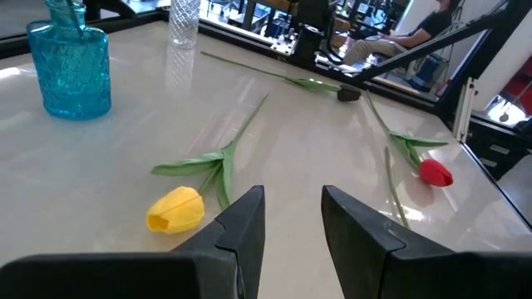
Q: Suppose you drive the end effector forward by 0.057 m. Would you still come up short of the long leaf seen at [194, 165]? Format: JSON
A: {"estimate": true}
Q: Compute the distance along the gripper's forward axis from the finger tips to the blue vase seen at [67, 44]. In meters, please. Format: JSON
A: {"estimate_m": 0.165}
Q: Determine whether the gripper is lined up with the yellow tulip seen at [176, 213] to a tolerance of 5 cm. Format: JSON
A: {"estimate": false}
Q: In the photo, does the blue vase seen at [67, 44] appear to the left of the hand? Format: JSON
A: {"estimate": true}
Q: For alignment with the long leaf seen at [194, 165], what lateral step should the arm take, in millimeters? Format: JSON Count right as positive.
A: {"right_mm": -79}
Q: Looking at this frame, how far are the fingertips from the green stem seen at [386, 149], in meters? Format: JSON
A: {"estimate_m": 0.368}
